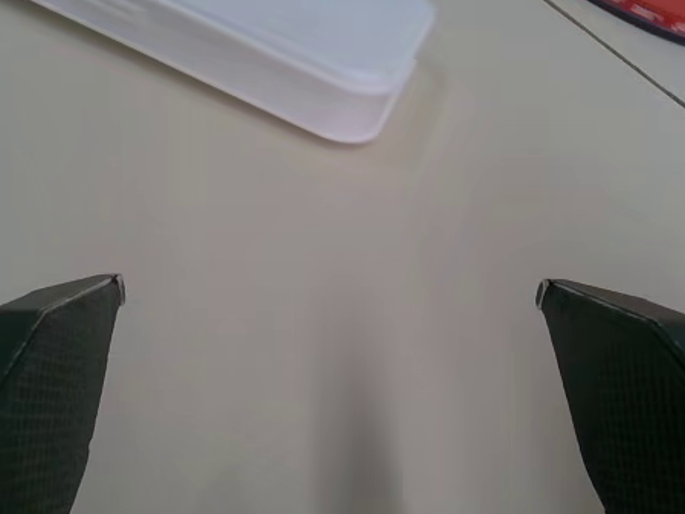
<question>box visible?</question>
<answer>Yes.</answer>
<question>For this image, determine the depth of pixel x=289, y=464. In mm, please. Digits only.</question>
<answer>127</answer>
